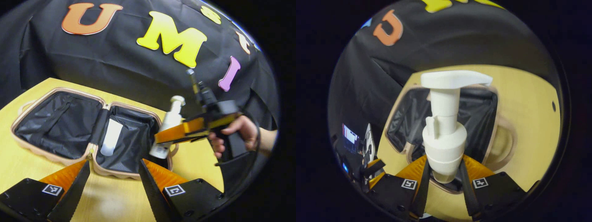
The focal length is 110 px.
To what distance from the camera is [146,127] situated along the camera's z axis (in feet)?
1.580

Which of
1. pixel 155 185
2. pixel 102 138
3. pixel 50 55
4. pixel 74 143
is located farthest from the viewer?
pixel 50 55

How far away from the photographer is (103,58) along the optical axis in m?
0.465

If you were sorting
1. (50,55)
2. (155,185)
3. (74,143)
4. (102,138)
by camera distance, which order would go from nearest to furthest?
(155,185)
(74,143)
(102,138)
(50,55)

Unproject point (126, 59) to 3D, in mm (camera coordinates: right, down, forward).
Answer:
(-89, -291, 491)

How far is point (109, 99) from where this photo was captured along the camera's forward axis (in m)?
0.553

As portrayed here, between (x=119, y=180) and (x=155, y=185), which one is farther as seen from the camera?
(x=119, y=180)

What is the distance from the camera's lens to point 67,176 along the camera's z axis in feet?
0.230

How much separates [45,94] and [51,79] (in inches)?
12.26

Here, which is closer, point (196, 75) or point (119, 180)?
point (119, 180)

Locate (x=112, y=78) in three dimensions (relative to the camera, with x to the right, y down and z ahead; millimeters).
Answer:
(-176, -200, 540)

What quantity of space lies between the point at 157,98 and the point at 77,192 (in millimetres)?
643

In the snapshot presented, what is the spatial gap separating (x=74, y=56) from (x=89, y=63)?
0.102 meters

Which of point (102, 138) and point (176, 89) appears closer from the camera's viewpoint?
point (102, 138)

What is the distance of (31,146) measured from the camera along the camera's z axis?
5.04 inches

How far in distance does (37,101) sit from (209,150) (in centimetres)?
93.5

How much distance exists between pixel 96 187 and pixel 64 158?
0.115 meters

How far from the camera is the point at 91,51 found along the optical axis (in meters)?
0.426

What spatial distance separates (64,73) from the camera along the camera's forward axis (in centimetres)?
45.7

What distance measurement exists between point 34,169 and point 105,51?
0.594 meters

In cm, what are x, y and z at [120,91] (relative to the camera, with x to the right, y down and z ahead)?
(-15.0, -12.6, 60.0)

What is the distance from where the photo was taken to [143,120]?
492 mm

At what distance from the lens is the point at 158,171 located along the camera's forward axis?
0.360 ft
